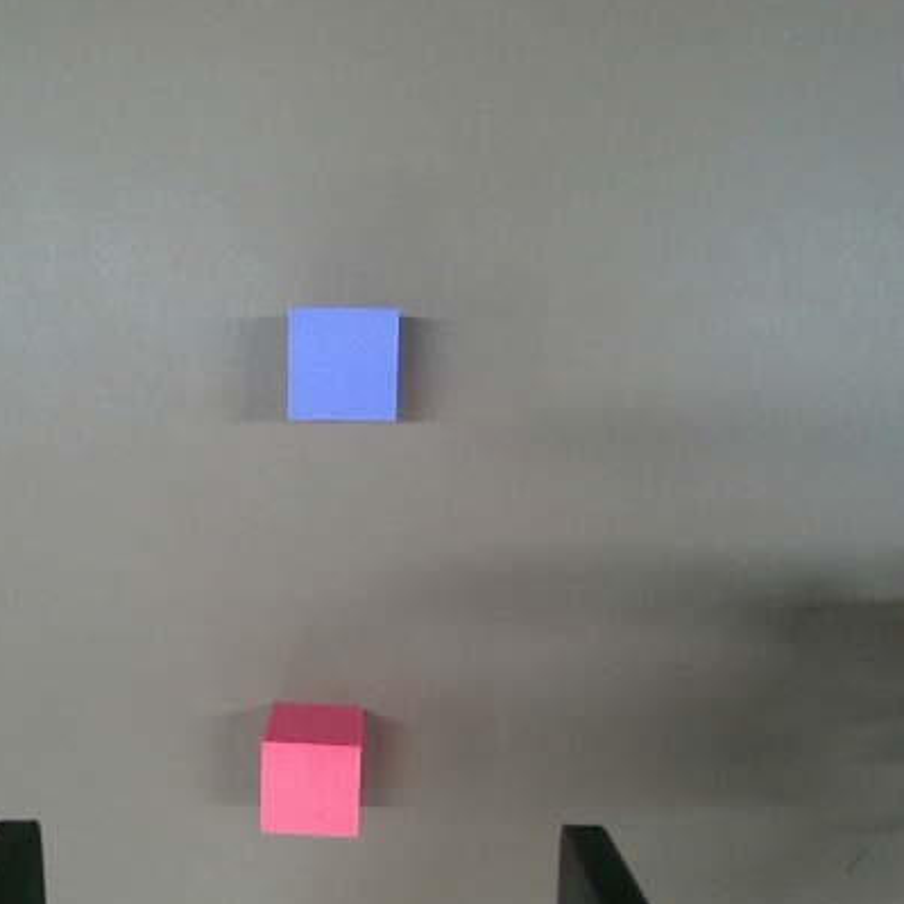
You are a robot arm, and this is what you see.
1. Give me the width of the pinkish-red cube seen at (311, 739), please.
approx. 0.060 m
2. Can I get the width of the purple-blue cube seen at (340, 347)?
approx. 0.060 m
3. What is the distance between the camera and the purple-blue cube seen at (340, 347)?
approx. 0.480 m
